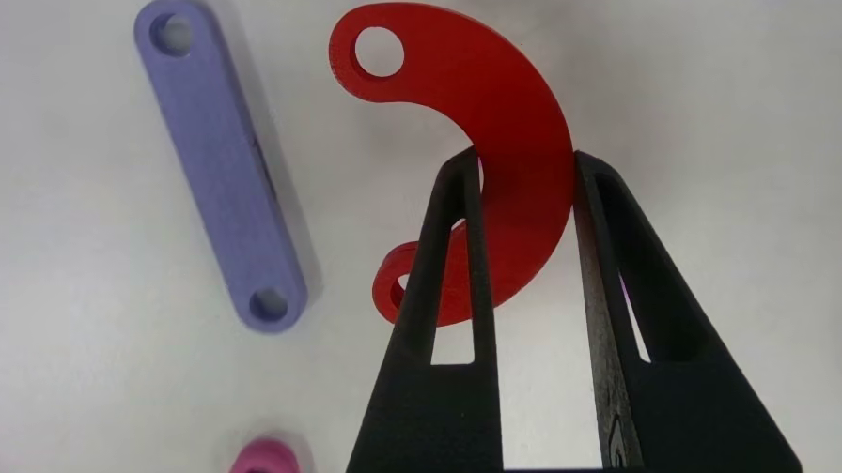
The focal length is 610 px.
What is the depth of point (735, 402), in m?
0.07
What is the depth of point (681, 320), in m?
0.09
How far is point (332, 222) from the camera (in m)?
0.16
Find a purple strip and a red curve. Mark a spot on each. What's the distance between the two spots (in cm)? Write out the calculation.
Purple strip: pixel (219, 164), depth ≈ 15.1 cm
Red curve: pixel (472, 91), depth ≈ 11.6 cm
Difference across the image ≈ 6.5 cm
Depth difference = 15.1 - 11.6 = 3.5 cm
Distance = sqrt(difference across the image^2 + depth difference^2) = sqrt(6.5^2 + 3.5^2) = 7.4 cm
